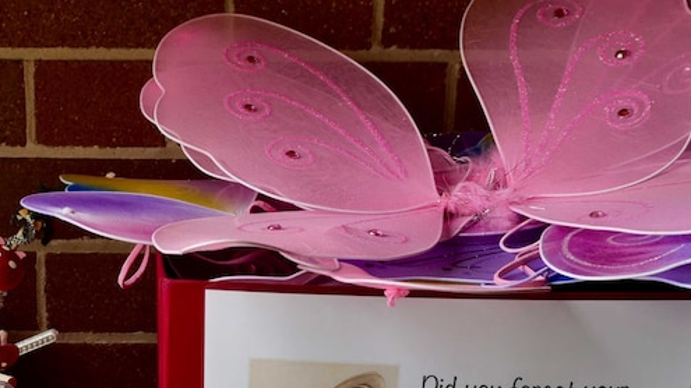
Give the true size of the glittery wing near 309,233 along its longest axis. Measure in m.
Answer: 0.19m
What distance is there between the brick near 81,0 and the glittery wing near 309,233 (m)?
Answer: 0.37m
